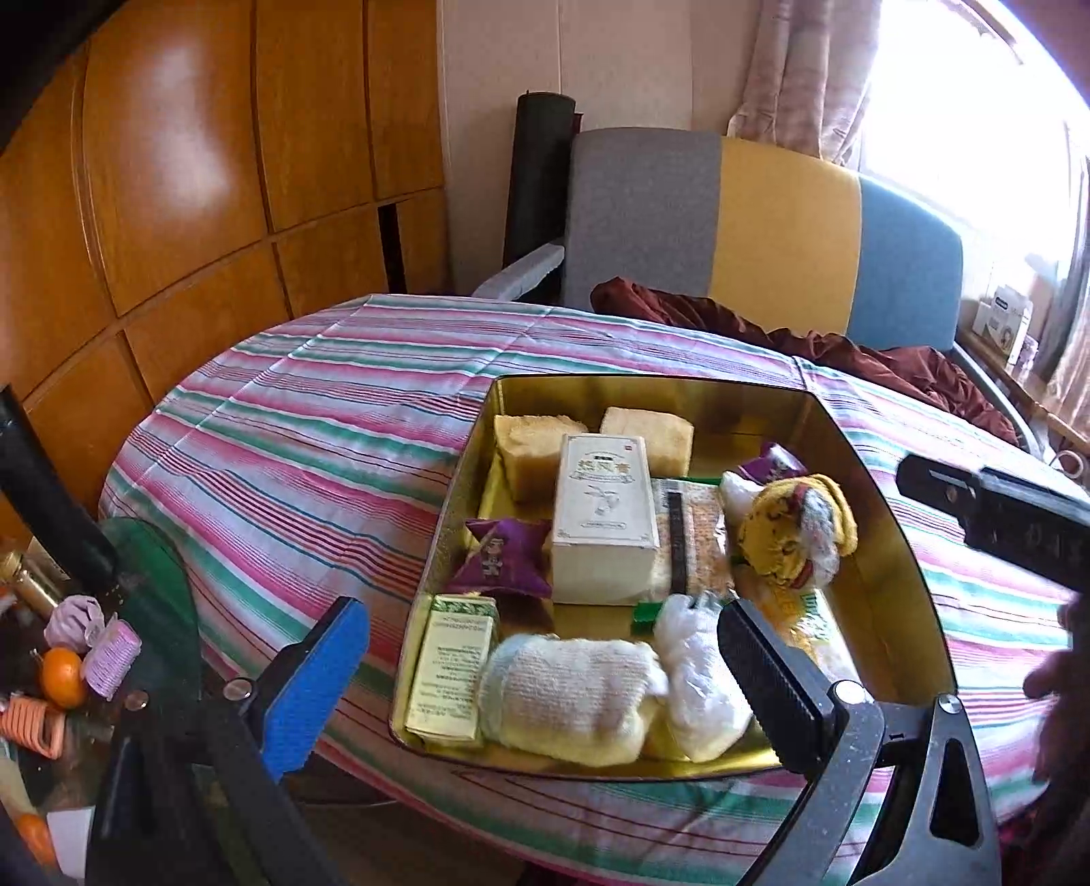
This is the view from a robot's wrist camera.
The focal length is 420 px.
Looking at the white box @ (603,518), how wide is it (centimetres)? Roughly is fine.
5 cm
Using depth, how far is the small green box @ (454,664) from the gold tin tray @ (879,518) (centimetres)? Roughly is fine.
27 cm
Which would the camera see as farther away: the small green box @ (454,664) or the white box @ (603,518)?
the white box
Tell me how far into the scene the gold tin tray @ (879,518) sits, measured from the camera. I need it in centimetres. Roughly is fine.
21 cm
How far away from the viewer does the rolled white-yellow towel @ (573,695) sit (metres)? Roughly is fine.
0.15 m
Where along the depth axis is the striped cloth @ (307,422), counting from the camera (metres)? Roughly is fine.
0.38 m
